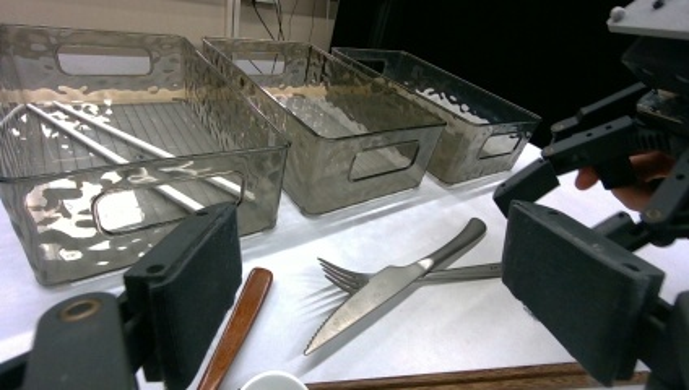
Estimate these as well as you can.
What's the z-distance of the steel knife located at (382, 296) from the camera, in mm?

Close to 237 mm.

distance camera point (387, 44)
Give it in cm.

It's roughly 106.3 cm from the lens.

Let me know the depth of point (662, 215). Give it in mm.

The depth is 158 mm.

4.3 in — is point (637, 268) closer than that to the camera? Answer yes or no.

Yes

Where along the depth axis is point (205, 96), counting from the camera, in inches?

Roughly 14.3 in from the viewpoint.

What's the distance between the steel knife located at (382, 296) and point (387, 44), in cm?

98.4 cm or so.

